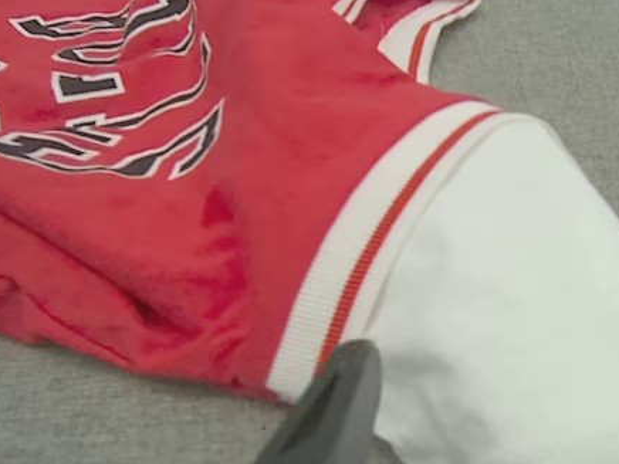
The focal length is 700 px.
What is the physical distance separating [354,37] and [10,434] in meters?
0.131

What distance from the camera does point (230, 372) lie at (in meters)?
0.162

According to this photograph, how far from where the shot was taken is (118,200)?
201 millimetres

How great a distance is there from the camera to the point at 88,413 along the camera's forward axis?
17.1 cm

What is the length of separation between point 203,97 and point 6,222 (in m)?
0.078

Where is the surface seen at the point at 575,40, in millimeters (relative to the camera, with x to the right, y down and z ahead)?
(106, -78, 274)

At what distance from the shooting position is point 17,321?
18.7cm

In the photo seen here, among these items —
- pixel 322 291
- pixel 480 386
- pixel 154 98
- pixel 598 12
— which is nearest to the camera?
pixel 480 386

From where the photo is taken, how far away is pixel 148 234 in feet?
0.624

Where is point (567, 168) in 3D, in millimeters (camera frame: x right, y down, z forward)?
(57, -15, 151)

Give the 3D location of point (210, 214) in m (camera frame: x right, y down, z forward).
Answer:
(-0.024, -0.004, 0.193)

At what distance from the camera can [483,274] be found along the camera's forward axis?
0.135 meters

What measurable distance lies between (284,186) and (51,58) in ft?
0.525

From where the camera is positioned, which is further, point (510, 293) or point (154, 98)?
point (154, 98)

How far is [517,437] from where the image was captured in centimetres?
11.5

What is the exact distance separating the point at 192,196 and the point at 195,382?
2.23 inches

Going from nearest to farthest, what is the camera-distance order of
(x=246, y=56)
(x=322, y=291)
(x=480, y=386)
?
1. (x=480, y=386)
2. (x=322, y=291)
3. (x=246, y=56)

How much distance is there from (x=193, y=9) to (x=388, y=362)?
185 mm

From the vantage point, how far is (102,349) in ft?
0.576

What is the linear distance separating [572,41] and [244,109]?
15.1 cm

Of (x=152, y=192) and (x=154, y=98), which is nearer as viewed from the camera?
(x=152, y=192)

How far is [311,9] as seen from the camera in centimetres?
21.5

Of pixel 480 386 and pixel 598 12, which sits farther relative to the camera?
pixel 598 12
